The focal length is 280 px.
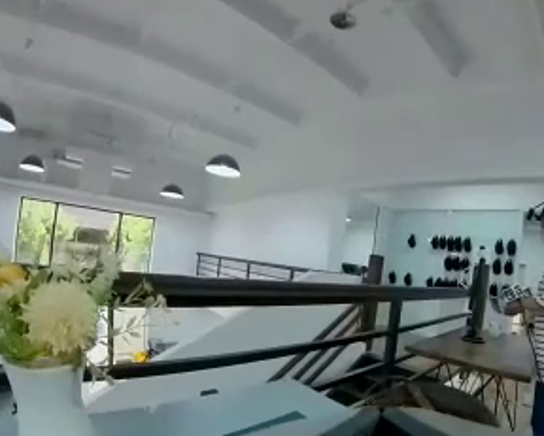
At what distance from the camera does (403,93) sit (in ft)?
11.765

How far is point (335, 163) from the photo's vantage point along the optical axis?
4352 millimetres

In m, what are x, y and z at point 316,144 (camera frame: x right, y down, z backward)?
(0.701, -1.248, -4.824)

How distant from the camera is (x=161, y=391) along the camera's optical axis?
1.835m

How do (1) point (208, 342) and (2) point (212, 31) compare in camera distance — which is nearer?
(1) point (208, 342)

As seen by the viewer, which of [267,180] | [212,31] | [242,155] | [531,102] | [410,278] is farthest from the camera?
[242,155]

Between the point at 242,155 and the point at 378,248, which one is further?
the point at 242,155

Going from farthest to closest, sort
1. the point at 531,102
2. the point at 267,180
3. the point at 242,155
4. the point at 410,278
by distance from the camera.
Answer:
the point at 242,155, the point at 267,180, the point at 410,278, the point at 531,102

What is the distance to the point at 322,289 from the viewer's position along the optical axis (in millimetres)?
985

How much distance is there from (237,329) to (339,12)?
2.619m

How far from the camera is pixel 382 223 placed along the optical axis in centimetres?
529.4

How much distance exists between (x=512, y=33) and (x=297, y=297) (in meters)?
3.325

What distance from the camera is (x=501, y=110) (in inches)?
94.86

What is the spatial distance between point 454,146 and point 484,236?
6.774ft

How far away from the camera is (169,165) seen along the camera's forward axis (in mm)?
6976

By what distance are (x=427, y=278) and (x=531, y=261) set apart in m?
1.847

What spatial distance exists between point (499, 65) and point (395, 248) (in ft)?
11.900

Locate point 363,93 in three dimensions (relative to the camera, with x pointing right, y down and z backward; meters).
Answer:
(1.251, -1.901, -4.046)

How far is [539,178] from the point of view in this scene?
1.969m

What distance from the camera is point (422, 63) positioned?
3.066 meters

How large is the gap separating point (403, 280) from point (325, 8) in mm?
4449

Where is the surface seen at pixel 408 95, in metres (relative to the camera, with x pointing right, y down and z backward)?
(1.732, -1.748, -3.513)

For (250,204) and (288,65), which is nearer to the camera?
(288,65)
